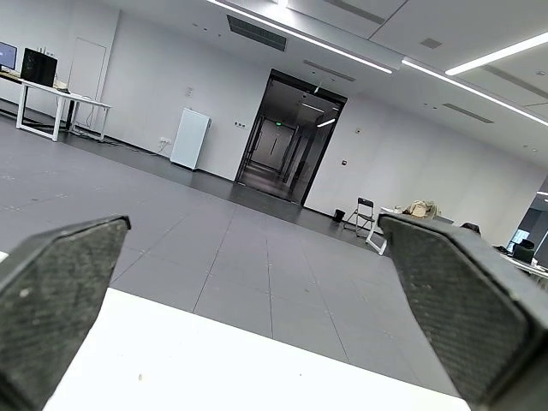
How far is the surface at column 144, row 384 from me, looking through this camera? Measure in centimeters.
28.2

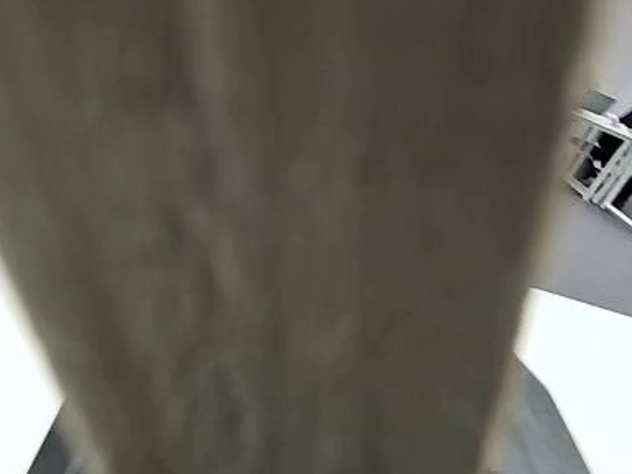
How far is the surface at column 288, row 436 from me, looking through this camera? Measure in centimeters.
5.1

